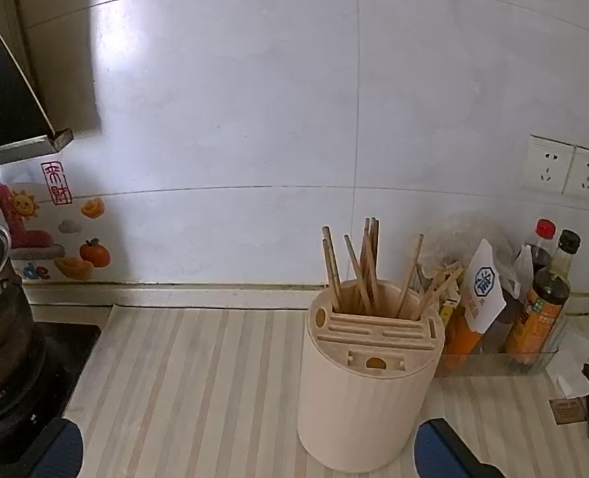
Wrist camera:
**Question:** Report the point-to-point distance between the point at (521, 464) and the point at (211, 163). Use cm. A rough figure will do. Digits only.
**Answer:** 60

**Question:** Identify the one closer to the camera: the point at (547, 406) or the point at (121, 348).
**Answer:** point at (547, 406)

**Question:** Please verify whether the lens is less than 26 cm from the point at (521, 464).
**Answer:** No

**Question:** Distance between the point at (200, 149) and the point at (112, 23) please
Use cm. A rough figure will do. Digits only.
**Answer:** 22

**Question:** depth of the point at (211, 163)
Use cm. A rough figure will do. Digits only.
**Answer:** 55

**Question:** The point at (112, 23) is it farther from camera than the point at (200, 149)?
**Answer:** No

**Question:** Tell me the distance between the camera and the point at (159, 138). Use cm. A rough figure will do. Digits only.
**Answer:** 53

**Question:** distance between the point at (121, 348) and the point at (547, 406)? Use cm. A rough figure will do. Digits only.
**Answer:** 70

